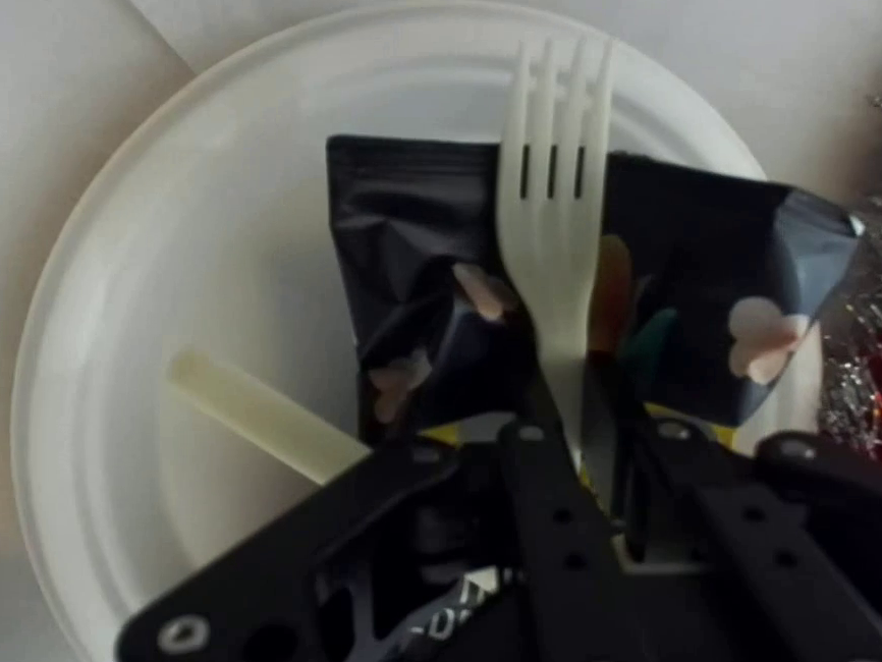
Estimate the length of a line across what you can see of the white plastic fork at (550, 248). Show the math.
Physical size ≈ 2.1 cm
Edge pixels: (498, 244), (597, 253)
Size in pixels = sqrt((597 - 498)^2 + (253 - 244)^2) = 99 px
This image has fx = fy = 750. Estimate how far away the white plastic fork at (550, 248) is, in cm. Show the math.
Distance = focal length * physical size / size in pixels = 750 * 2.1 / 99 = 15.9 cm
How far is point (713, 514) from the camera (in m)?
0.098
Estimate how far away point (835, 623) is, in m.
0.076
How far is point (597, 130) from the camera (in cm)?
16.2
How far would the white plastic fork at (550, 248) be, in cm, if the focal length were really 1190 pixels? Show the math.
Distance = focal length * physical size / size in pixels = 1190 * 2.1 / 99 = 25.2 cm
